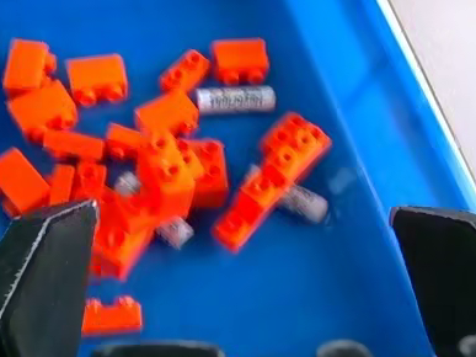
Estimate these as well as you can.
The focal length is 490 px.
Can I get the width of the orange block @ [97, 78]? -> 30 millimetres.
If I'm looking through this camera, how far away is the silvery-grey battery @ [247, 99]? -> 274 millimetres.
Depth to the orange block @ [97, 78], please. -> 261 millimetres.
